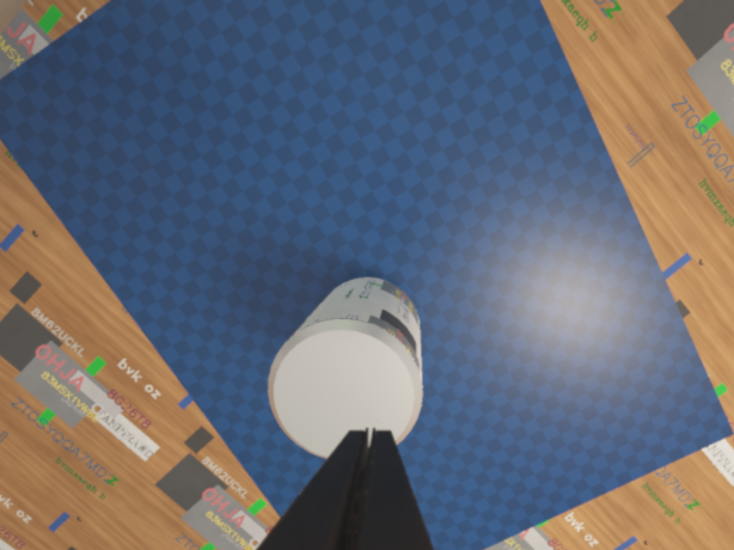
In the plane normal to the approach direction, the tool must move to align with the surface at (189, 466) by 16.8 cm left and 14.6 cm down.
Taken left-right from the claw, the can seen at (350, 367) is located 1.8 cm left.
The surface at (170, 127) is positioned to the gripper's left.
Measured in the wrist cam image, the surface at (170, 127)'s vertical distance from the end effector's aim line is 11.1 cm up.
